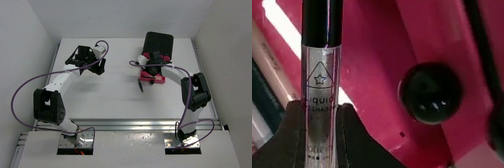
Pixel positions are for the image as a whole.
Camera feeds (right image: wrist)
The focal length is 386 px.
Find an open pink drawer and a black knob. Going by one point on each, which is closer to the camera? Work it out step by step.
Open pink drawer: at (373, 35), depth ≈ 26.2 cm
Black knob: at (430, 92), depth ≈ 18.0 cm
Comparison: 18.0 < 26.2
Answer: black knob
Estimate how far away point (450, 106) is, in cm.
18.1
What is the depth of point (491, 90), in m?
0.17
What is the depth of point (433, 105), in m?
0.18
